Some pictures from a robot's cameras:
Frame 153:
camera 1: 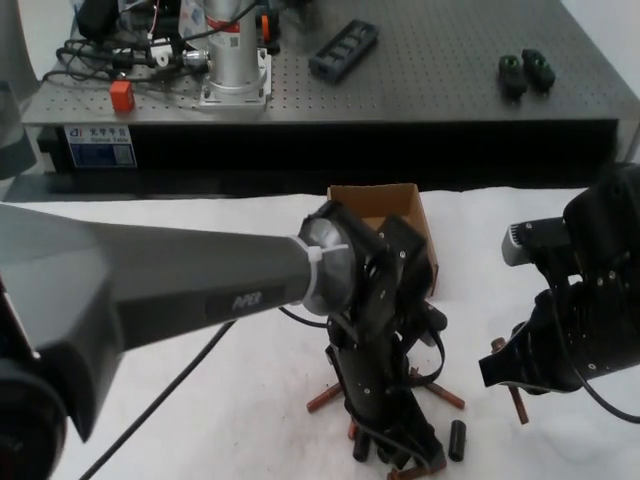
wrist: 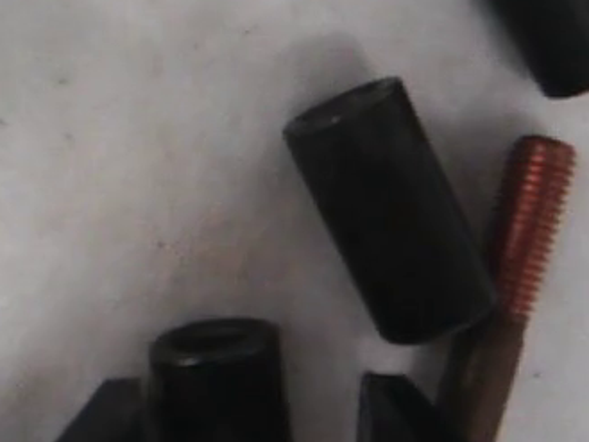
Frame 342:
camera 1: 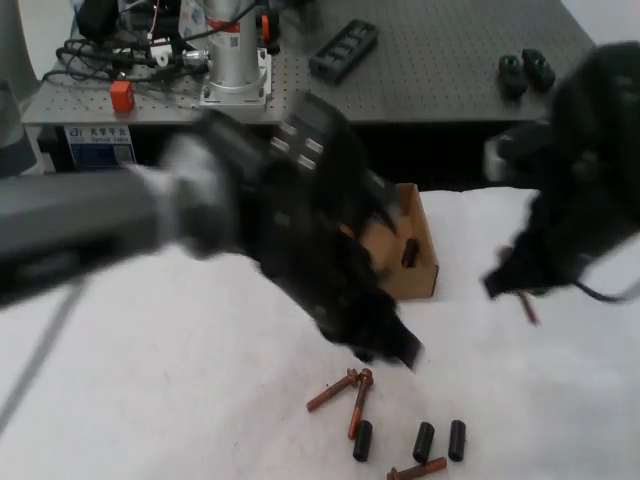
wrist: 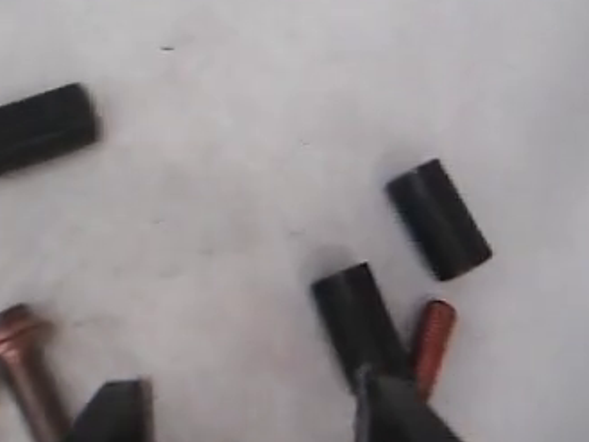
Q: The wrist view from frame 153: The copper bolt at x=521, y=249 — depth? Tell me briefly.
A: Roughly 13.8 cm from the viewpoint.
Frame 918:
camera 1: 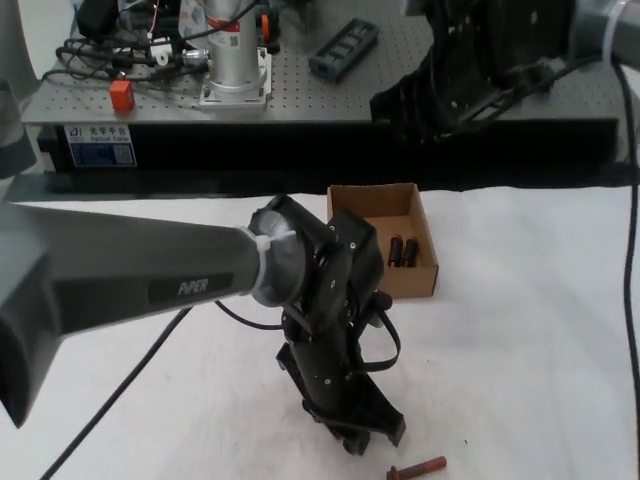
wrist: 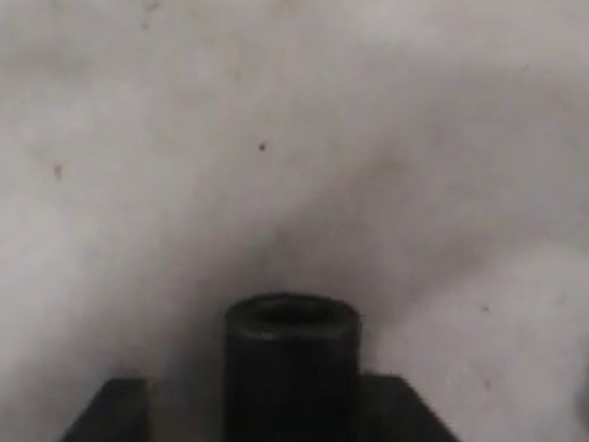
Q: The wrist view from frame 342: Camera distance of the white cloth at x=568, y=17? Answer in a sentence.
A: The white cloth at x=568, y=17 sits about 28.3 cm away.
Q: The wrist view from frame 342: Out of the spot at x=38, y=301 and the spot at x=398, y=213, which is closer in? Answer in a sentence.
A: Pretty sure it's the spot at x=38, y=301.
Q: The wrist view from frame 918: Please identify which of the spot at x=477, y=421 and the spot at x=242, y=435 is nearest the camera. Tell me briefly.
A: The spot at x=242, y=435, I think.
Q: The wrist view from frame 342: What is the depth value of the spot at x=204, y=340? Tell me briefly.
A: Estimated at 23.0 cm.
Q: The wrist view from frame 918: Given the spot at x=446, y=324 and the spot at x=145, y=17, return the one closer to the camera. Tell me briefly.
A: The spot at x=145, y=17, I think.
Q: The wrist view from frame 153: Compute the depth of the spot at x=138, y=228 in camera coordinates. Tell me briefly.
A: 12.8 cm from the camera.
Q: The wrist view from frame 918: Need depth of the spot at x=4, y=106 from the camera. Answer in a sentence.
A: It's 10.4 cm away.
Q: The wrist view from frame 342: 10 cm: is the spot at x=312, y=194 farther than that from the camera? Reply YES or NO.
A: YES.
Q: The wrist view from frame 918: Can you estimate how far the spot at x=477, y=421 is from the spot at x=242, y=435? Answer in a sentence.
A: They're about 4.1 cm apart.
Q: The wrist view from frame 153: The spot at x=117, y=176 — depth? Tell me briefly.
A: Estimated at 12.6 cm.
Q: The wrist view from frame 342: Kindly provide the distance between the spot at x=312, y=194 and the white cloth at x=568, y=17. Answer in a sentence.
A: I get 10.6 cm.
